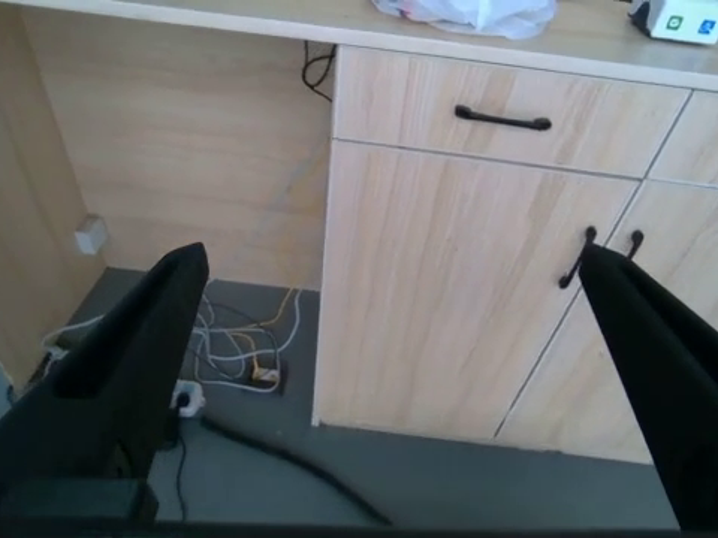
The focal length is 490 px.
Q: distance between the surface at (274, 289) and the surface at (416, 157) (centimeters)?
92.4 cm or so.
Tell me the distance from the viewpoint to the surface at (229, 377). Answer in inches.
About 52.4 in.
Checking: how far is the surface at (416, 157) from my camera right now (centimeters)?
The camera is 71.4 cm from the surface at (416, 157).
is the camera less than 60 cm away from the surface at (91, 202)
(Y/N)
N
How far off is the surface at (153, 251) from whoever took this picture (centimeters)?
I'd say 150.9 cm.
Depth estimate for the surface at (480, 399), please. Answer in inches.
Maybe 43.1 in.
